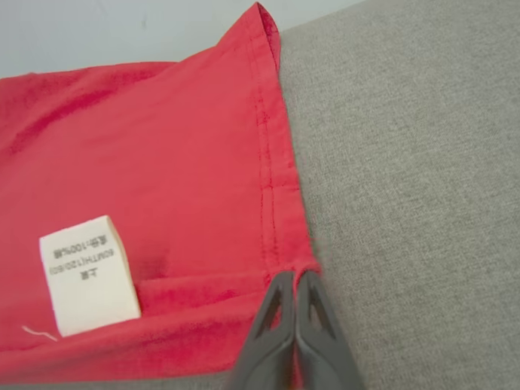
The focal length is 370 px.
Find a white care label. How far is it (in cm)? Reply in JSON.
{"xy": [95, 303], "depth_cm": 11.0}
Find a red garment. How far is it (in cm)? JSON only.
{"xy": [145, 143], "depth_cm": 22.1}
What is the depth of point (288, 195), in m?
0.169
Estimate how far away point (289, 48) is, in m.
0.266
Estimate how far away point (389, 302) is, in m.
0.136
